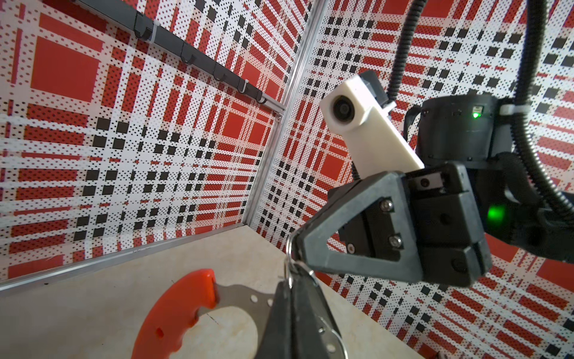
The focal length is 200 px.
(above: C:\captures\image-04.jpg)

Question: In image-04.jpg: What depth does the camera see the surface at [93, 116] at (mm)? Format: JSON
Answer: {"answer_mm": 366}

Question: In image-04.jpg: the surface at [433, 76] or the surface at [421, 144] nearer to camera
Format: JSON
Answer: {"answer": "surface at [421, 144]"}

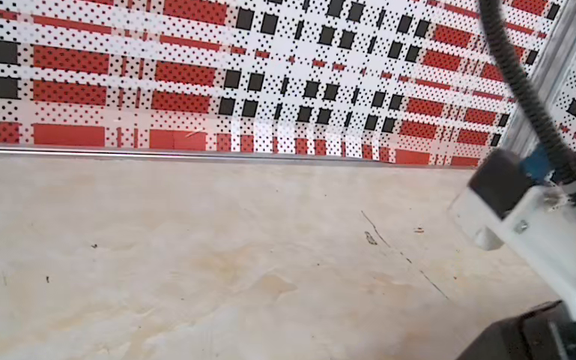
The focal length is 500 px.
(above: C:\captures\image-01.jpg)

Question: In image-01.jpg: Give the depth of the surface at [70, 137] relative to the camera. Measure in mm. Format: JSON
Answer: {"answer_mm": 584}

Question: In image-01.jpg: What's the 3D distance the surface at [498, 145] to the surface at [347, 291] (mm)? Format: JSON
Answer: {"answer_mm": 535}

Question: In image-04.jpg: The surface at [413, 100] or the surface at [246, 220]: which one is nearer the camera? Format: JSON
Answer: {"answer": "surface at [413, 100]"}

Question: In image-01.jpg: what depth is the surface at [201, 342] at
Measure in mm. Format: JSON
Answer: {"answer_mm": 356}

